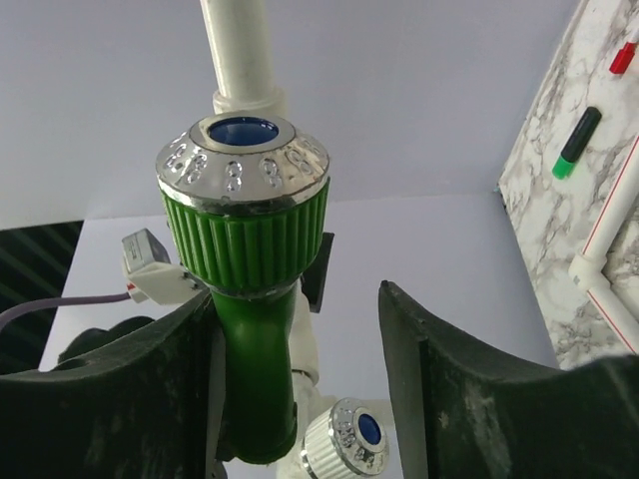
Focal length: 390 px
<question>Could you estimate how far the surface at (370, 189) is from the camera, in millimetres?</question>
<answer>850 mm</answer>
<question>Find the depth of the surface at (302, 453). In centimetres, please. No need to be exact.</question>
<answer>20 cm</answer>
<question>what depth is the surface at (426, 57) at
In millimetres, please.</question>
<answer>600 mm</answer>
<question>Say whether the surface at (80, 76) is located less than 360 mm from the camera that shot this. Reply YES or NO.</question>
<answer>NO</answer>
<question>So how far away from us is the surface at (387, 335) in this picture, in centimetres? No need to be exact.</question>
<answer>13 cm</answer>
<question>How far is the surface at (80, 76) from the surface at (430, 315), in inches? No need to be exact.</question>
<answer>27 in</answer>
